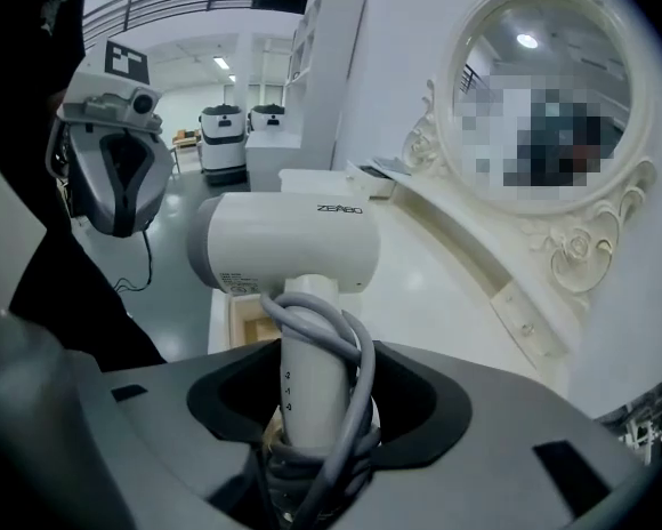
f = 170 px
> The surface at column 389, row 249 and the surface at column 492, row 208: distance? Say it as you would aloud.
twenty-eight centimetres
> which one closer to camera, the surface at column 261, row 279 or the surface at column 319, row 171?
the surface at column 261, row 279
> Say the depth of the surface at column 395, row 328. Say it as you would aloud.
twenty-three centimetres
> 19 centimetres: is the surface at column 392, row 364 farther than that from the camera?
no
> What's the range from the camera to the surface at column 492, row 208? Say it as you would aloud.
thirty-one centimetres
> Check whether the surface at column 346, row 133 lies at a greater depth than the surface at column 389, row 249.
yes
